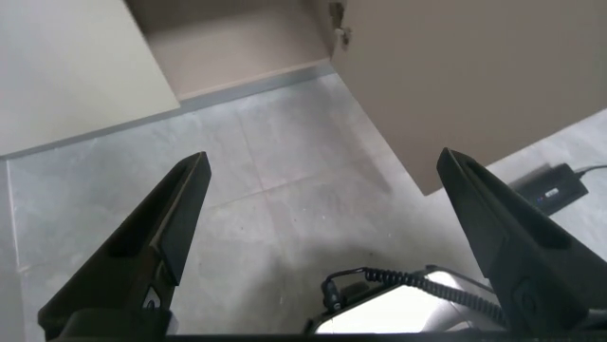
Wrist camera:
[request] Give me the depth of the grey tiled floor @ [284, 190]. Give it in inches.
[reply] 29.9 inches.
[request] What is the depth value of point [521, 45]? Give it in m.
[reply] 0.337 metres.
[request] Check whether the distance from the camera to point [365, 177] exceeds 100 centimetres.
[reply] No.
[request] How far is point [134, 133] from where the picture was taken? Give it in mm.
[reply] 736 millimetres.
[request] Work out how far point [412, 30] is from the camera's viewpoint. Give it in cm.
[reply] 47.1 centimetres.
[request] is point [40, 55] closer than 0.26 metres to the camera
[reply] No.
